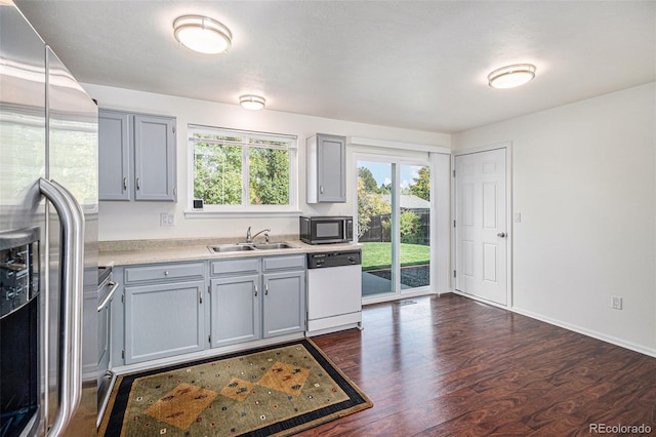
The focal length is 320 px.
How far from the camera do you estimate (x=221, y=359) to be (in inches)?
108

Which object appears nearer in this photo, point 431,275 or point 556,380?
point 556,380

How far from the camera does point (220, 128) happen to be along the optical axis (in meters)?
3.48

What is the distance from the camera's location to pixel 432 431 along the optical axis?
1.90 m

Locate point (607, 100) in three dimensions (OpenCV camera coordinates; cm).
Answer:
(276, -117, 314)

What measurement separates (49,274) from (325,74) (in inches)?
98.2

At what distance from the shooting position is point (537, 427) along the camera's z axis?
192 centimetres

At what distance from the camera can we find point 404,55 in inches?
93.5

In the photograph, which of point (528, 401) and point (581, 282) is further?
point (581, 282)

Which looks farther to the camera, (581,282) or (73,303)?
(581,282)

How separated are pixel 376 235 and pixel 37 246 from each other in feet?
13.3

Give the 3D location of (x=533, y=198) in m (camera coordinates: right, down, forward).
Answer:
(2.46, -0.24, 3.80)

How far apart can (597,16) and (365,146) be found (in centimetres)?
267

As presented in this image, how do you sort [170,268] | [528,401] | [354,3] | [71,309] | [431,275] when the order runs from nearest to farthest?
[71,309] < [354,3] < [528,401] < [170,268] < [431,275]

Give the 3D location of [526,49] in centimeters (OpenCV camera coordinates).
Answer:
(142, -121, 227)

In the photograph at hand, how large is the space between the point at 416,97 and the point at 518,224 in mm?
2093

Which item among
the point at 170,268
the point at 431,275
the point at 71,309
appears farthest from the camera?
the point at 431,275

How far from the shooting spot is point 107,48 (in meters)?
2.28

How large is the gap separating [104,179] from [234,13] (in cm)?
180

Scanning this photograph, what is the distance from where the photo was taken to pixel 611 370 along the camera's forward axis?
2580 millimetres

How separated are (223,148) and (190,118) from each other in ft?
1.46

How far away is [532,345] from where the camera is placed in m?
3.06

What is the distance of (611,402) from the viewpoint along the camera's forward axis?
216 cm
